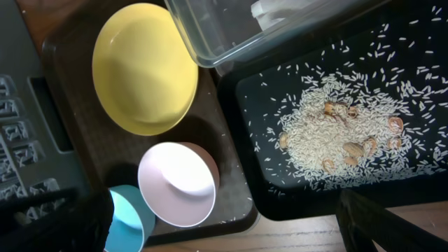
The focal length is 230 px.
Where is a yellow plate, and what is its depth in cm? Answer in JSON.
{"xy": [143, 66], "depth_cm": 34.2}
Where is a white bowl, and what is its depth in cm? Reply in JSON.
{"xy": [178, 168], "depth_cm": 34.9}
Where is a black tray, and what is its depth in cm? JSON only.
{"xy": [287, 201], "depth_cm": 30.0}
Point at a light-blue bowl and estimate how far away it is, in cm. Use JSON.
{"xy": [131, 228], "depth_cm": 40.9}
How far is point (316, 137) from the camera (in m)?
0.267
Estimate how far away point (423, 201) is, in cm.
23.6
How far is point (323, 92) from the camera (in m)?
0.262
